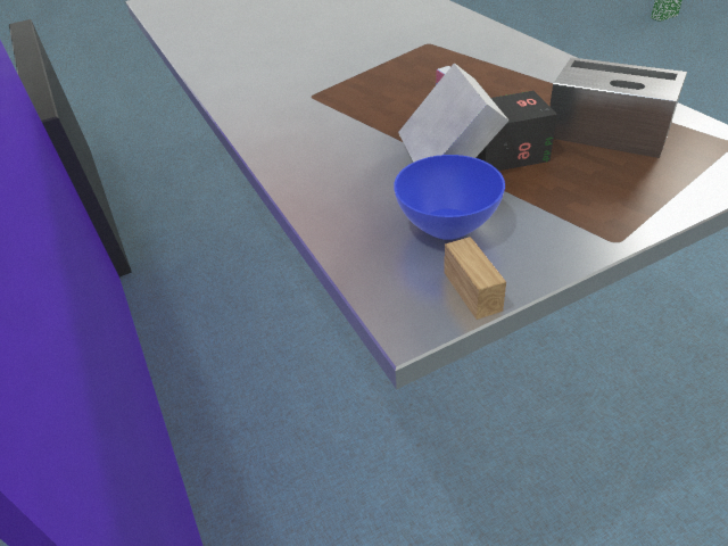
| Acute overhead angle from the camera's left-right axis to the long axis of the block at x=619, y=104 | 29° |
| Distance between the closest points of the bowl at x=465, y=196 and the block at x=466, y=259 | 1.3 cm |
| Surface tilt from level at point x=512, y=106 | 0° |
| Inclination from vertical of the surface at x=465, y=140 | 1° |
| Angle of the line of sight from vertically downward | 48° |
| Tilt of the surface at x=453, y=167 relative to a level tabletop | 71° |
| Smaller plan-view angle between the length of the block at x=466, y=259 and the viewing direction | 15° |
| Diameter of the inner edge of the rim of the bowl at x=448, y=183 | 10.4 cm |
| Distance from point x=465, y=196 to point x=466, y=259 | 12.5 cm |
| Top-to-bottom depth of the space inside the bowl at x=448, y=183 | 4.9 cm |
